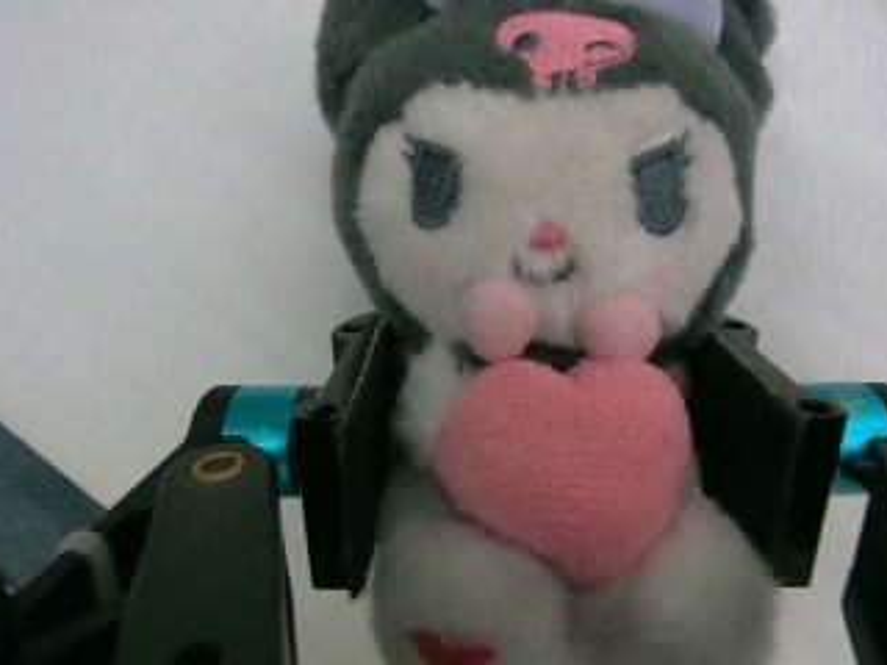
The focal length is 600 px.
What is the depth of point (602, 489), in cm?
6.8
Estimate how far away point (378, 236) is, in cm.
7.9
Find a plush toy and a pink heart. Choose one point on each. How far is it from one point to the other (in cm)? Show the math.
Plush toy: pixel (544, 123), depth ≈ 7.2 cm
Pink heart: pixel (561, 461), depth ≈ 6.8 cm
Gap in the image plane ≈ 4.0 cm
Depth gap = 7.2 - 6.8 = 0.4 cm
Total distance = √(gap in the image plane² + depth gap²) = √(4.0² + 0.4²) = 4.0 cm
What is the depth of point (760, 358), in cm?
8.4
